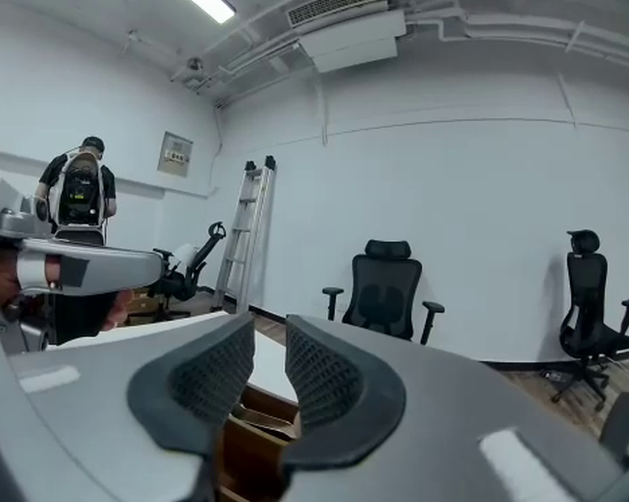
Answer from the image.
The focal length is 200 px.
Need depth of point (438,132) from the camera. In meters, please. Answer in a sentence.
Point (438,132) sits 5.219 m from the camera.
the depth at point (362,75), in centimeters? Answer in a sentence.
Point (362,75) lies at roughly 591.9 cm from the camera.
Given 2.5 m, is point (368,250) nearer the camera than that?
No
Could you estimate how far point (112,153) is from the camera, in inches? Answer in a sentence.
In this image, the depth of point (112,153) is roughly 174.3 in.
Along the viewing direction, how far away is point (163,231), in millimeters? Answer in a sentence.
Point (163,231) has a depth from the camera of 7038 mm.
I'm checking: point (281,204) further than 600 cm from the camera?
Yes
